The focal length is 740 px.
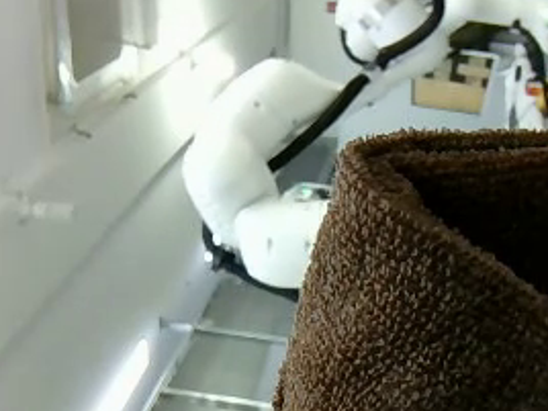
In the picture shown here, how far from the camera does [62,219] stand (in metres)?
2.970

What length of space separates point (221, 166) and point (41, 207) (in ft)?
5.997

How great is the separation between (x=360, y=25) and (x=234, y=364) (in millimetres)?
3467

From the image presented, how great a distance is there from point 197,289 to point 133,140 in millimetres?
1412

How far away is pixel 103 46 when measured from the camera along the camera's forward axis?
322.5 centimetres

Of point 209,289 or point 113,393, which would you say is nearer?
point 113,393

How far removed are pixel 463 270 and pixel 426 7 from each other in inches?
40.70

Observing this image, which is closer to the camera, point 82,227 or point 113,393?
point 82,227

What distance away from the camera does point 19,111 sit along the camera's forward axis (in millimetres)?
2664

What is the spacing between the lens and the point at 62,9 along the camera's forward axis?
2818mm

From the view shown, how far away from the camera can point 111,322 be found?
358.1 cm

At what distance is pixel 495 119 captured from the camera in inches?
131.77

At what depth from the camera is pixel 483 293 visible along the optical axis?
103 mm

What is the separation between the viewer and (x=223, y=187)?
3.459ft

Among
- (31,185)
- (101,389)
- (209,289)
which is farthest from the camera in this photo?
(209,289)

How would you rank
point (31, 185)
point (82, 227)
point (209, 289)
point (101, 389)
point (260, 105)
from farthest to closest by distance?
point (209, 289), point (101, 389), point (82, 227), point (31, 185), point (260, 105)

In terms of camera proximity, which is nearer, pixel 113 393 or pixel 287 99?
pixel 287 99

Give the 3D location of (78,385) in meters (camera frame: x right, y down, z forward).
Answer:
(-0.916, 0.822, 3.310)

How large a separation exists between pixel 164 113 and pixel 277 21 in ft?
6.755

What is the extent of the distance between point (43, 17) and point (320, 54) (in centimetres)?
338.5

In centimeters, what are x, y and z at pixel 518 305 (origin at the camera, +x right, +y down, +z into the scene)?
(3.5, 1.4, 10.2)

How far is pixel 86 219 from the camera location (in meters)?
3.201

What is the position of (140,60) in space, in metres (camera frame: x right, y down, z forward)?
(-0.659, -0.723, 3.596)
